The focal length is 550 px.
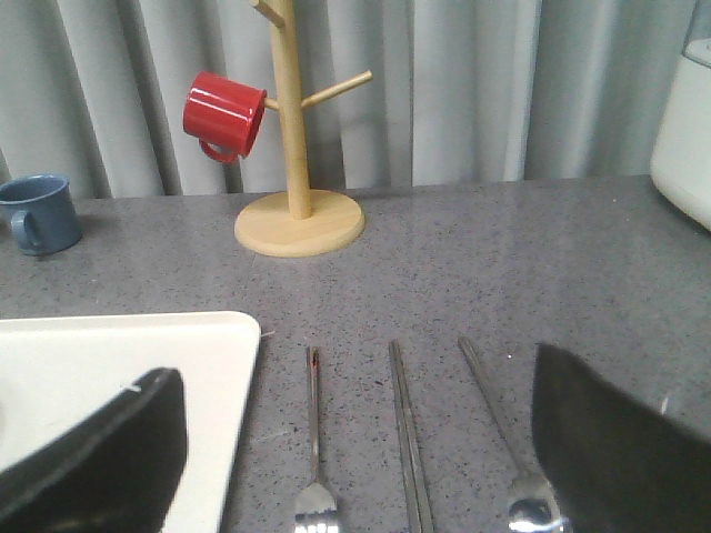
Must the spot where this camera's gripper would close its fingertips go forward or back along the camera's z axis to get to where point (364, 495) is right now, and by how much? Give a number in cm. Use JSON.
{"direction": "forward", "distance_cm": 21.6}

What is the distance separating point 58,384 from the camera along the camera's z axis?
422mm

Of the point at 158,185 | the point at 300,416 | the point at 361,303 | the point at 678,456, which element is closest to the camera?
the point at 678,456

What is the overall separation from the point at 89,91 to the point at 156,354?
383mm

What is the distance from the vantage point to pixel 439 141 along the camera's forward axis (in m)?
0.686

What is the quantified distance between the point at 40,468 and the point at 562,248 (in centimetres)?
55.7

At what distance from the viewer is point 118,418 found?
0.091 m

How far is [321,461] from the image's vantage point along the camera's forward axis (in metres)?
0.355

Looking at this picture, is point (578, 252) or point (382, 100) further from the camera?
point (382, 100)

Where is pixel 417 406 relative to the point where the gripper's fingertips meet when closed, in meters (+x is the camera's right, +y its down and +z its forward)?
(0.043, 0.077, 0.274)

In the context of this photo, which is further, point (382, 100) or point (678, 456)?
point (382, 100)

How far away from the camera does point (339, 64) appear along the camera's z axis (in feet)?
2.103

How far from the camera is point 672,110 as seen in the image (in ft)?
1.917

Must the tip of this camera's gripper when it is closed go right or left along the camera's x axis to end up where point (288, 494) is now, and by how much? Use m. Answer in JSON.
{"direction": "left", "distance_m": 0.042}

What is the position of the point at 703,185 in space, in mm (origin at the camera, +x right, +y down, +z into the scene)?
(345, -66, 542)

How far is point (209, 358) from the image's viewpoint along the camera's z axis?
1.445ft

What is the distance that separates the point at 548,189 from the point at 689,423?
37.6cm

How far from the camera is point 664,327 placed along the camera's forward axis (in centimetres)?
45.3

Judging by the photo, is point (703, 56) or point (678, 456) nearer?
point (678, 456)

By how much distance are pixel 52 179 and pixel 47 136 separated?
0.400ft

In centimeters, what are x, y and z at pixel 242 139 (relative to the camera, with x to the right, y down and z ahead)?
(-11.0, -11.5, 55.1)

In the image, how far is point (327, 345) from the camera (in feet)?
1.481

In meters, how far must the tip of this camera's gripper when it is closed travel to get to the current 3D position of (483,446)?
0.273

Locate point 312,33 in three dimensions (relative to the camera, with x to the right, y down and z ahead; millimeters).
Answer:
(-46, -257, 643)

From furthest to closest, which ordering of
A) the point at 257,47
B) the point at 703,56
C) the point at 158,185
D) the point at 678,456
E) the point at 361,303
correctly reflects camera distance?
the point at 158,185
the point at 257,47
the point at 703,56
the point at 361,303
the point at 678,456

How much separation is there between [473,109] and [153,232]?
412 mm

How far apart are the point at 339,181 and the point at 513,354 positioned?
0.380 m
